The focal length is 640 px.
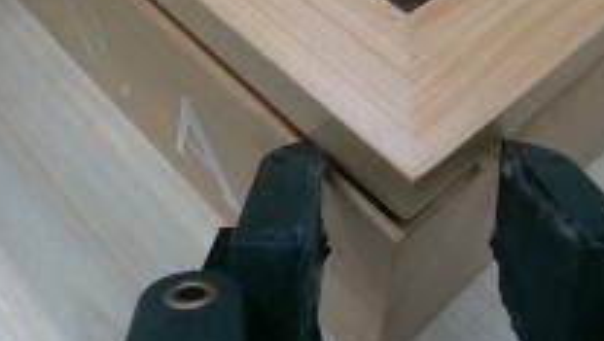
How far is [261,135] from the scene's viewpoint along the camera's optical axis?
0.360 feet

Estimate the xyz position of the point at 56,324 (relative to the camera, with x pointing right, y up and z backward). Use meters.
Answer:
(-0.064, -0.040, -0.172)

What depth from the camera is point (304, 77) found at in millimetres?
88

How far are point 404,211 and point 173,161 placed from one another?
0.396 ft

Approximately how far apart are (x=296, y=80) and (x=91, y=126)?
13.8cm

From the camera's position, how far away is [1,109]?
214mm

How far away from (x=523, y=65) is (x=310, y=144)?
33 millimetres

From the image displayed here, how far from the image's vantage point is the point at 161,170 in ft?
0.650

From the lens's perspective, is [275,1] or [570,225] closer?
[570,225]

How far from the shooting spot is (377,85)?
0.286 feet

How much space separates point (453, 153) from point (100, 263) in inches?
5.05

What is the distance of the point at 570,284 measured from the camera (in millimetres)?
71

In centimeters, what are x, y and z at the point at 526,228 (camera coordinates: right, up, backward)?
(3.0, -0.8, -8.3)

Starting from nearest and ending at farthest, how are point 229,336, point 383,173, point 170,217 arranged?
point 229,336 < point 383,173 < point 170,217

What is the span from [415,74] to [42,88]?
16.6 centimetres

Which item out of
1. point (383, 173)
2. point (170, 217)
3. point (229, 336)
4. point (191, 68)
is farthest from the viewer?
point (170, 217)

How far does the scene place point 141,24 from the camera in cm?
13.6

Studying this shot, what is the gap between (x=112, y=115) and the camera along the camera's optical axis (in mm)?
211

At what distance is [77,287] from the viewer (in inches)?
7.01

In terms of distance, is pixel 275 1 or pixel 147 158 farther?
pixel 147 158

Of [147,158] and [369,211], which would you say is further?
[147,158]

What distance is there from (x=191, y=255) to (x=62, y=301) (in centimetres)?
3.5

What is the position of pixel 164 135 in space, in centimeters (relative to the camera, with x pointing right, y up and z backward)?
(-3.9, 1.0, -18.5)
